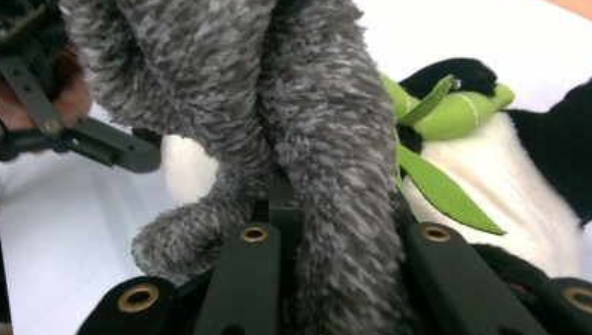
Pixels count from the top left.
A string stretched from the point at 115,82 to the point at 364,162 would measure 0.065 m.
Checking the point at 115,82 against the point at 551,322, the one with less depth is the point at 551,322.
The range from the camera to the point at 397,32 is 0.287 m.
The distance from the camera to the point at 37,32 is 0.169 m.
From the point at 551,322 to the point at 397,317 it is 0.026 m.
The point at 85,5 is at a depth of 0.073 m.
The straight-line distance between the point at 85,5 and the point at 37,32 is 0.133 m.
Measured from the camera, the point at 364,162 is 0.075 m away.
